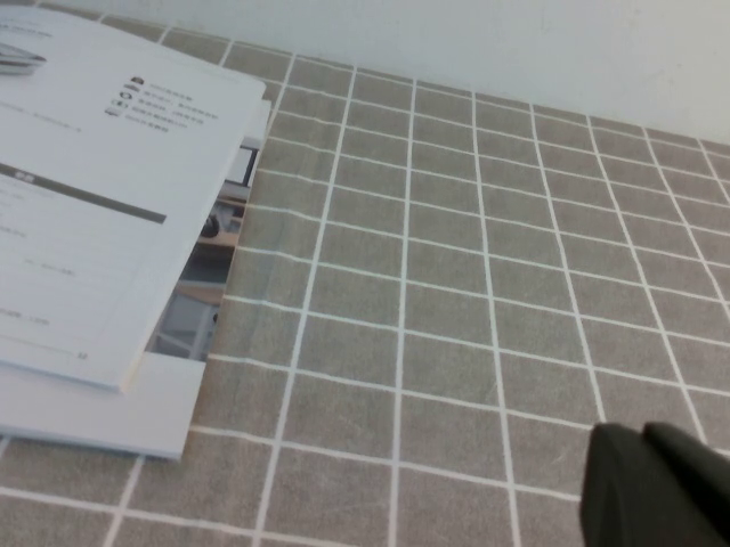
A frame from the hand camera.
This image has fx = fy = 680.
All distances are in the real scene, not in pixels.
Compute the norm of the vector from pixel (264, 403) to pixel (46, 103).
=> about 0.230 m
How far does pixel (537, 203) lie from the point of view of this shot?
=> about 0.463 m
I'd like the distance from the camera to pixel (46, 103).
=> about 0.392 m
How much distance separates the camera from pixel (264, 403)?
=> about 0.291 m
